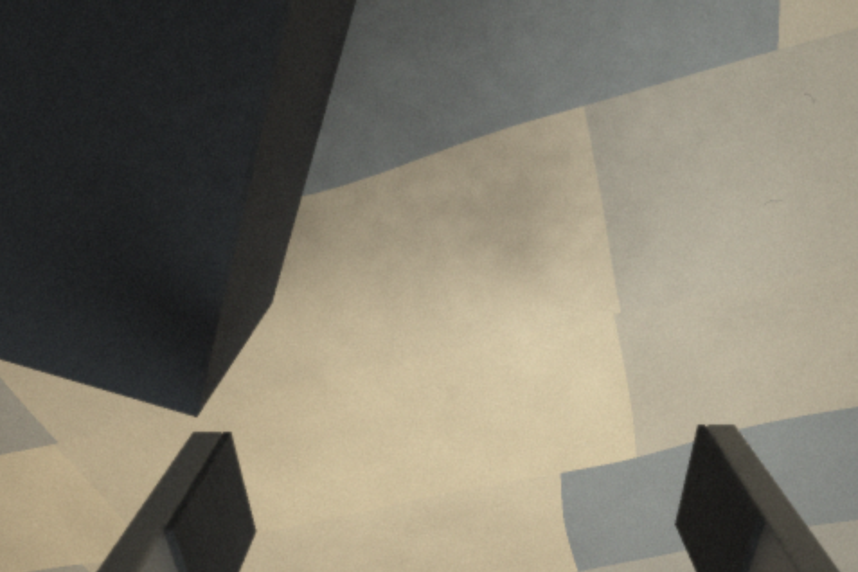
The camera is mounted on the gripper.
Would a move to the left bring the gripper in line with the box at (105, 178)? (yes/no)
Yes
whats the distance to the surface at (402, 313) from the gripper fingers
Answer in cm.
8.0
how much further does the gripper need to advance to be level with the box at (105, 178)
Answer in cm.
2.2
